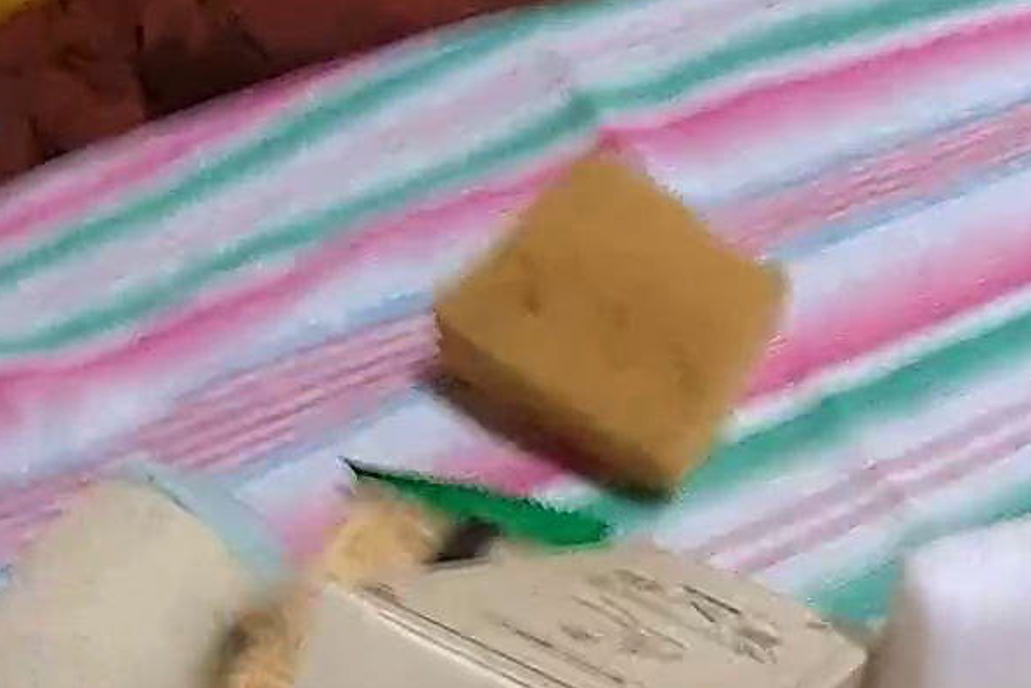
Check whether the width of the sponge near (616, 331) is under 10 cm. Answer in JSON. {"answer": true}
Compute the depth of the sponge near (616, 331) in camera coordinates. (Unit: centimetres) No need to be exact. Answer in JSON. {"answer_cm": 24}
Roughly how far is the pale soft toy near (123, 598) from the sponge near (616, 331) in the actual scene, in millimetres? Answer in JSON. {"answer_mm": 119}
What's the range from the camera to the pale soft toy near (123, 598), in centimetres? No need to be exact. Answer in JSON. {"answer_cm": 20}
